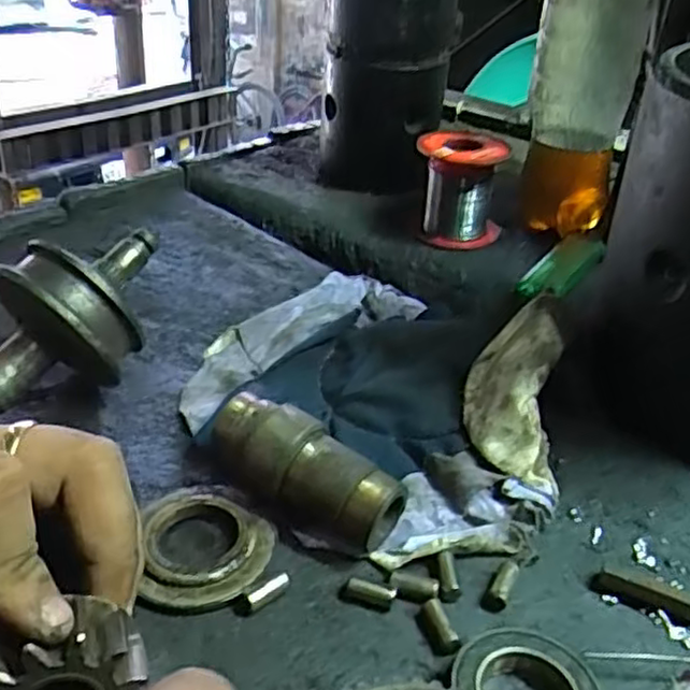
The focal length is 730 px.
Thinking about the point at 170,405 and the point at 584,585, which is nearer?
the point at 584,585

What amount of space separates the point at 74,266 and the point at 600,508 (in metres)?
0.214

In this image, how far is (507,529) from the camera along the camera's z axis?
0.249m

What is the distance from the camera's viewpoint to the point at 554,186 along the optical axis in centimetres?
41.8

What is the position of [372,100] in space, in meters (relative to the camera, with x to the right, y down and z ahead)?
(0.017, -0.150, 0.448)

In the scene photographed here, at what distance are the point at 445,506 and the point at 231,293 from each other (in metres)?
0.172

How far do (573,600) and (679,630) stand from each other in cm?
3.2

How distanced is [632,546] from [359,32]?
12.37 inches

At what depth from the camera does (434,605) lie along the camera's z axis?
0.729 feet

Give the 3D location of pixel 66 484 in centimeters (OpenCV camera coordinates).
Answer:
(-6.9, 3.4, 18.1)

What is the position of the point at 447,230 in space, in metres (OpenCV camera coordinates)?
(0.060, -0.067, 0.430)

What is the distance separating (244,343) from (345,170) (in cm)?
18.9

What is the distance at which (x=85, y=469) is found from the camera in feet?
0.597

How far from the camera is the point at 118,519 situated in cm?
18.4

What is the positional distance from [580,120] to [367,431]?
0.785 ft

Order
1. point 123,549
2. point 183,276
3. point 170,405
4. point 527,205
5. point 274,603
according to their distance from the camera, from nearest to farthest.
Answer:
point 123,549
point 274,603
point 170,405
point 183,276
point 527,205

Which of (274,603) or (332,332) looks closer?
(274,603)

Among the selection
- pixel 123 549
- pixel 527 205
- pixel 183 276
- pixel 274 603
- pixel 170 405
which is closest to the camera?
pixel 123 549

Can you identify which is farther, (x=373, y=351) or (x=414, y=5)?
(x=414, y=5)

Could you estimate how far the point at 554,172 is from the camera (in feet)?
1.363

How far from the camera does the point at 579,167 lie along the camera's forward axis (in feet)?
1.339

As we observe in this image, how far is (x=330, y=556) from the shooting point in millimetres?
243

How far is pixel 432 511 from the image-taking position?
25.7cm
